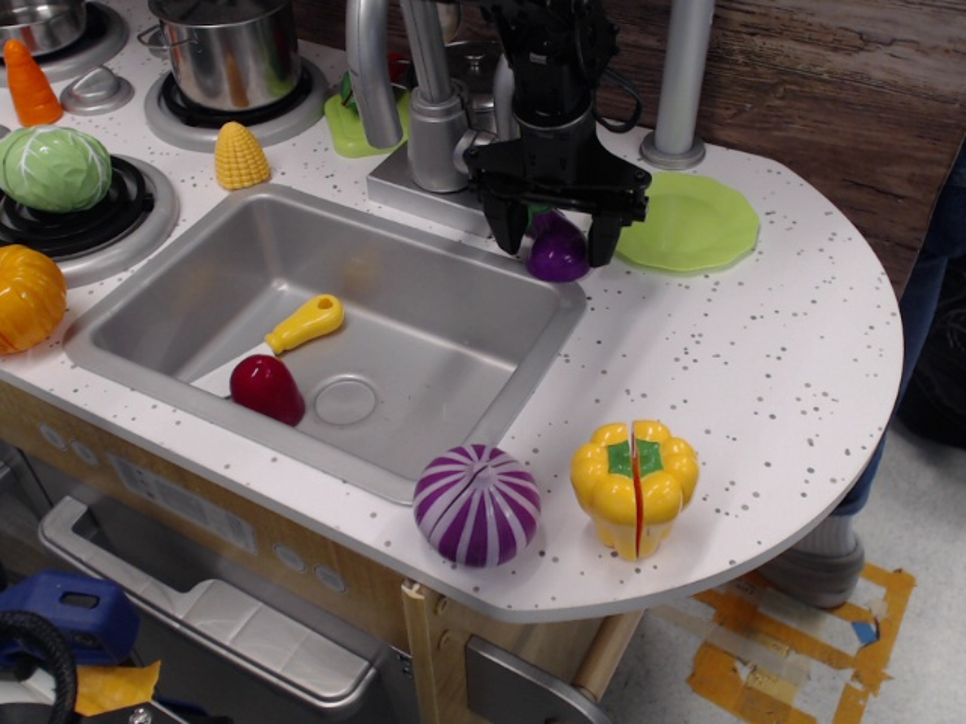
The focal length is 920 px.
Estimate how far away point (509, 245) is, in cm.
53.7
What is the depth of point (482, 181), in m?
0.513
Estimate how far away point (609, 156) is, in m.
0.489
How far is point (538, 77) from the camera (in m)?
0.429
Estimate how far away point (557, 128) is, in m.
0.442
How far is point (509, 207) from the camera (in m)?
0.514
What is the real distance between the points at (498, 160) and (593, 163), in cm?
5.1
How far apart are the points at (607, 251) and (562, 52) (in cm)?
12.8
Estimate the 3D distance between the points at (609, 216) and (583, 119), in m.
0.062
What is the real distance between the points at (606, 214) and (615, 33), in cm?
9.3
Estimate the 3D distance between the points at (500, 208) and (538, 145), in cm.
5.5
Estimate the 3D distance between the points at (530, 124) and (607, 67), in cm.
4.6
